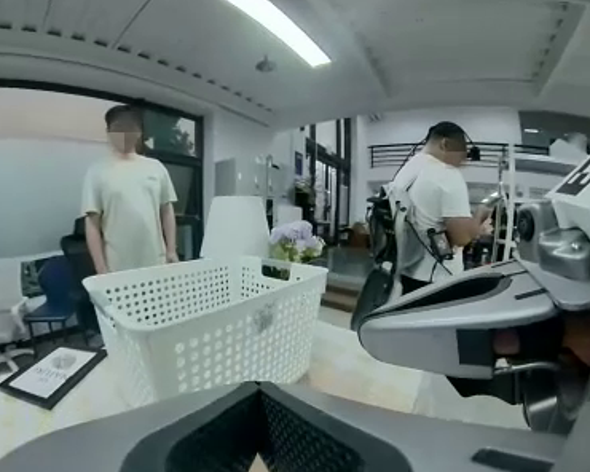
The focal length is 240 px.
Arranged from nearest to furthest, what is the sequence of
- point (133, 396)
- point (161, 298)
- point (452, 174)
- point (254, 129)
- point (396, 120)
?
point (133, 396) < point (161, 298) < point (452, 174) < point (254, 129) < point (396, 120)

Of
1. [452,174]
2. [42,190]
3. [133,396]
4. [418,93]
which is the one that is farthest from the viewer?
[418,93]

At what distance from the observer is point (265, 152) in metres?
3.927

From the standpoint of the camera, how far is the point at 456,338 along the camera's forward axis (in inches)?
3.73

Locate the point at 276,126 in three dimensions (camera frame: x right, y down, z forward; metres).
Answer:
(-0.271, -1.846, 3.949)

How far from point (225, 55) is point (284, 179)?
188.8 cm

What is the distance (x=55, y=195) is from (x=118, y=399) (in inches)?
103.32

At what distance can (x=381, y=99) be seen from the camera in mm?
3110

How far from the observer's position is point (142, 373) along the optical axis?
186mm

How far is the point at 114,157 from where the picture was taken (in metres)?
1.084

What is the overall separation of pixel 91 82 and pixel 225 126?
1.776 m

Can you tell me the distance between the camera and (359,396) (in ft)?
1.252

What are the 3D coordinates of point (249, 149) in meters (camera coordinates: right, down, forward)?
(-0.668, -1.350, 3.608)

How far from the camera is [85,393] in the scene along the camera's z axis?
0.907ft

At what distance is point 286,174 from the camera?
3.728m

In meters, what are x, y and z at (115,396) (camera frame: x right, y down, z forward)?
(-0.307, 0.278, 0.293)

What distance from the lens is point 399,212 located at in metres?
1.175

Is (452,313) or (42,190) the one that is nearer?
(452,313)

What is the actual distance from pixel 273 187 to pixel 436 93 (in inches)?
98.17

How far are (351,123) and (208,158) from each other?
548.0 centimetres

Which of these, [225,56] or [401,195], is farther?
[225,56]

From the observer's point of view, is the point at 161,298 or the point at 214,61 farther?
the point at 214,61

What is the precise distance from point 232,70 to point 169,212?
7.548 feet
